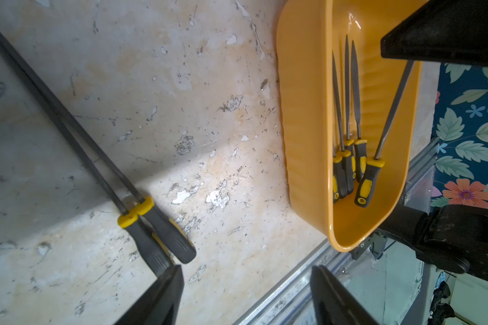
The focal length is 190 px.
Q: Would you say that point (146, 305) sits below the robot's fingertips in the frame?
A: yes
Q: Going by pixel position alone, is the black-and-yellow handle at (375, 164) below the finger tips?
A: no
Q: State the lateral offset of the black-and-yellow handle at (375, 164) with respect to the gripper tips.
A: 14.9 centimetres to the right
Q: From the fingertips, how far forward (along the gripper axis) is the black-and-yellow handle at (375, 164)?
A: 14.0 centimetres
